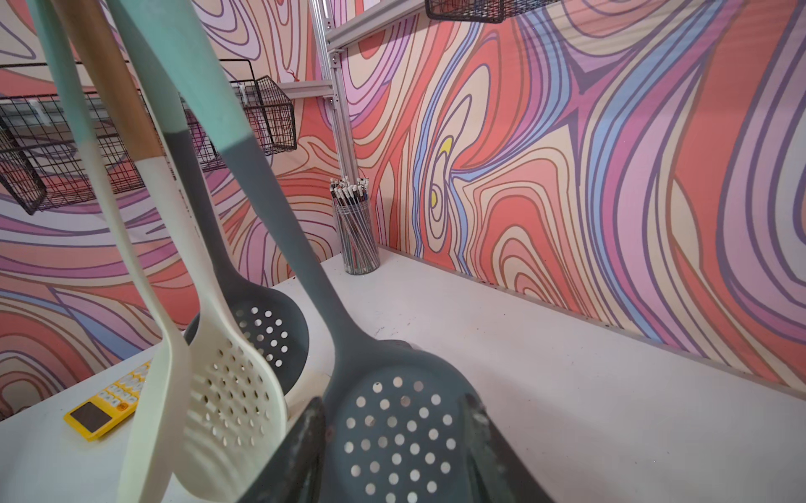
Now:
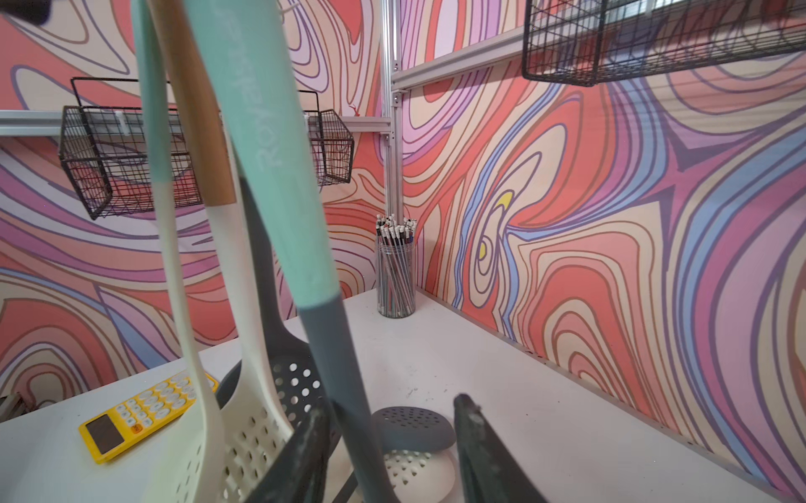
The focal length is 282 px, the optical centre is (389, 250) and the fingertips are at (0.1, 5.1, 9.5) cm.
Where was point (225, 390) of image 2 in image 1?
[191, 332]
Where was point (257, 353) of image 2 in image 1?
[211, 290]
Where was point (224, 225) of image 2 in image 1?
[156, 175]
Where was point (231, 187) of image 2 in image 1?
[157, 141]
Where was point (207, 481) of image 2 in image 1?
[178, 400]
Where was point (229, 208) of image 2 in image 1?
[158, 160]
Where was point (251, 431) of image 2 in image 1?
[220, 361]
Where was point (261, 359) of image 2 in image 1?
[216, 296]
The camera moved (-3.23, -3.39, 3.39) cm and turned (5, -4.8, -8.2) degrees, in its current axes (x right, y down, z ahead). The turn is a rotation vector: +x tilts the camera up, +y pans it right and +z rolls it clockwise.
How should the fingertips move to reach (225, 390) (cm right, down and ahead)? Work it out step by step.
In image 1: (191, 332)
Lens distortion: small
With the camera's turn undone = (191, 332) rotated by (-5, 4.8, 8.2) degrees = (209, 327)
Parallax in y = 327 − 390 = -63 px
Pixels from centre = 327 − 250 = 77 px
Depth = (focal length × move down − pixels from centre × move ahead) / parallax = (282 × (-3.39) − 77 × 3.39) / (-63) = (-955.98 − 261.03) / (-63) = -1217.01 / (-63) = 19.3 cm
Right of the camera ≈ -11.2 cm
Down from the camera ≈ 9.0 cm
Offset = (right, down, depth) − fingertips = (-11.2, 9.0, 19.3) − (0.1, 5.1, 9.5) = (-11.3, 3.9, 9.8) cm
Between the fingers? no
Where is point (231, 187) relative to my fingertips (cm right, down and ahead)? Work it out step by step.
In image 1: (157, 141)
Lens distortion: small, but non-square pixels can throw off triangulation
Depth ≈ 16.1 cm
Right of the camera ≈ -9.0 cm
Down from the camera ≈ -3.4 cm
Offset = (right, down, depth) − fingertips = (-9.0, -3.4, 16.1) − (0.1, 5.1, 9.5) = (-9.1, -8.5, 6.6) cm
Between the fingers? no
